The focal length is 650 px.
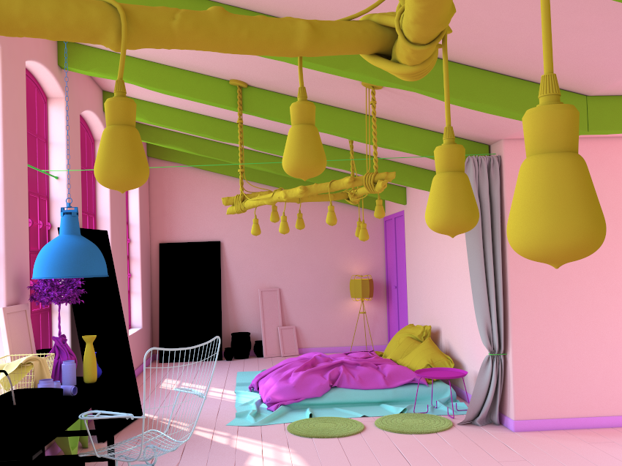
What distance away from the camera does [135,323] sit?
11082 millimetres

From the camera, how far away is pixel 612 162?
22.0ft

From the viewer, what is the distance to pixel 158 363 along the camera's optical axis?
11563mm

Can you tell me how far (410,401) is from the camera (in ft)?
25.8

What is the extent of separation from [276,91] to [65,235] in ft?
9.82

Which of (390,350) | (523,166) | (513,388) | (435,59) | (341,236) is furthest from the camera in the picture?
(341,236)

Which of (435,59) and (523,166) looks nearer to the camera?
(523,166)

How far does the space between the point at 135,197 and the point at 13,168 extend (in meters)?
5.95

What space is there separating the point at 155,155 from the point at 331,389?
631cm

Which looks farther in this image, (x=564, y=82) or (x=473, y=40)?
(x=564, y=82)

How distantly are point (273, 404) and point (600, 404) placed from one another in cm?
356

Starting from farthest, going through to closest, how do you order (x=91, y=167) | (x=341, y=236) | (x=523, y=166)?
(x=341, y=236) > (x=91, y=167) > (x=523, y=166)

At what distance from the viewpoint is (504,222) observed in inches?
261

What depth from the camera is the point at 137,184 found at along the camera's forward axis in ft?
3.95

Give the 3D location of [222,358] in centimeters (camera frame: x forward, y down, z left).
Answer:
(1200, 234, 164)

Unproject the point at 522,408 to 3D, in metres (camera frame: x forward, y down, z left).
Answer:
(6.51, 1.75, -2.10)

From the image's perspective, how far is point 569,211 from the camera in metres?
0.68

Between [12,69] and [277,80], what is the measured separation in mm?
2383

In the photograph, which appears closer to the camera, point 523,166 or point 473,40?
point 523,166

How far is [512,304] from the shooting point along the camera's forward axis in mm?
6557

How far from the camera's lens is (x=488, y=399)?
6673mm

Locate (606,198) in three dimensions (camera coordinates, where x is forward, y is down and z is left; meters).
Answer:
(6.70, -0.35, -2.99)

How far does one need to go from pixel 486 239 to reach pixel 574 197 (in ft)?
20.2
